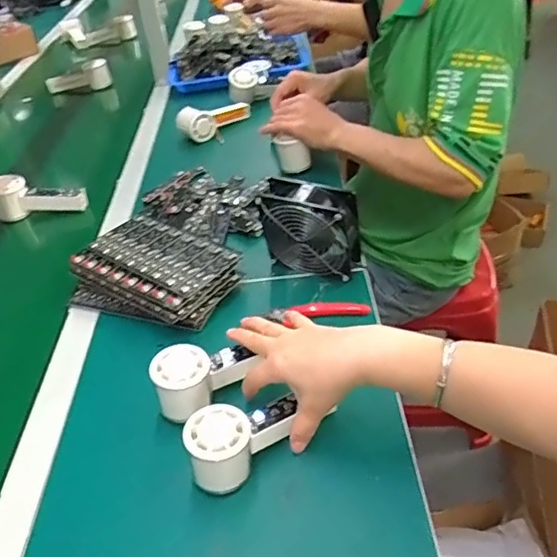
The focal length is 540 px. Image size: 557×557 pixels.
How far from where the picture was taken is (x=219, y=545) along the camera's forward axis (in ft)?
1.484

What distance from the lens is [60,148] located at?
141.5 centimetres

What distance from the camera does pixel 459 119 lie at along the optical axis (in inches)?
28.58

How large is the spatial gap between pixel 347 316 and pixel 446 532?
53.4 centimetres

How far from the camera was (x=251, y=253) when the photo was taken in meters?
0.756

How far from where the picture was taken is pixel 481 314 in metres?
1.058

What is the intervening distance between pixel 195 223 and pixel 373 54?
0.391 meters

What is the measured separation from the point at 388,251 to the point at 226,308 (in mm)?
373

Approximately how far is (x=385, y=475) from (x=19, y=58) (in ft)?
5.296

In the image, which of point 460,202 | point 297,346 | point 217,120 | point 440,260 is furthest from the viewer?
point 217,120

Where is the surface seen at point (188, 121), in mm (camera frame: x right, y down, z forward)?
(-167, -293, 1011)

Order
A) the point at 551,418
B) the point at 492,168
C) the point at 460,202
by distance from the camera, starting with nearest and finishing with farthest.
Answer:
the point at 551,418
the point at 492,168
the point at 460,202

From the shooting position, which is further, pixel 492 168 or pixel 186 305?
pixel 492 168

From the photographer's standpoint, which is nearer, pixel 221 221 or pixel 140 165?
pixel 221 221

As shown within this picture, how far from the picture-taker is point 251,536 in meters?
0.454

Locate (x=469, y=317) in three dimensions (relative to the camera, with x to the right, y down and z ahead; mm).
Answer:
(379, 77, 1072)

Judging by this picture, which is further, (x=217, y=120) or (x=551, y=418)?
(x=217, y=120)

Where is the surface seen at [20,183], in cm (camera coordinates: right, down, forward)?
(-42.1, -15.4, 88.2)

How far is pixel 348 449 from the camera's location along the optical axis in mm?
512

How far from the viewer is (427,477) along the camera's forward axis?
3.843ft

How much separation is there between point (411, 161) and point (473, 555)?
2.138 ft

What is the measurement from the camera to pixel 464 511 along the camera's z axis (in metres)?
0.960

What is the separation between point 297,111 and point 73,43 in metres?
1.151
